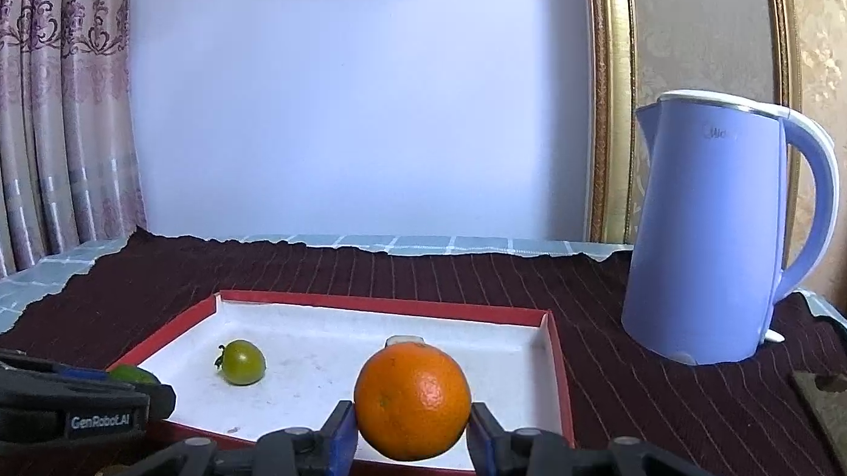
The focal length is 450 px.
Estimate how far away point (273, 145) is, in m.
0.984
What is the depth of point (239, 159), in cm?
102.4
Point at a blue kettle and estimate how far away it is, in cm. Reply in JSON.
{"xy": [708, 278], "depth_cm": 31.5}
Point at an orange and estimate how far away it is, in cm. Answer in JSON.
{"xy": [411, 396], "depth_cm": 12.5}
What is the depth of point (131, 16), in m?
0.941
